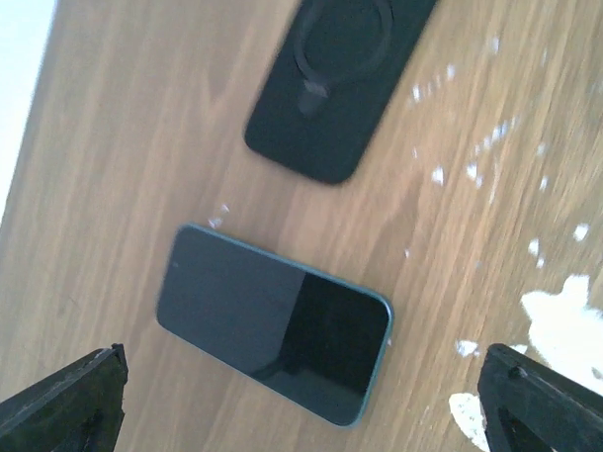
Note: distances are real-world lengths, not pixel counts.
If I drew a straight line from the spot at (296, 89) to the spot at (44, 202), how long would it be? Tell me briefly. Roughly 26.4 centimeters.
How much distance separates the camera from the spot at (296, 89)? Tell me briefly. Close to 21.6 centimeters.
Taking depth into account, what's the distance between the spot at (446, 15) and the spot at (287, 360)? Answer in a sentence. It comes to 19.5 centimeters.
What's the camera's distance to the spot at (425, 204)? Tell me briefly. Roughly 18.9 centimeters from the viewpoint.
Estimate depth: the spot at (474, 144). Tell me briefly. Approximately 18.1 centimeters.
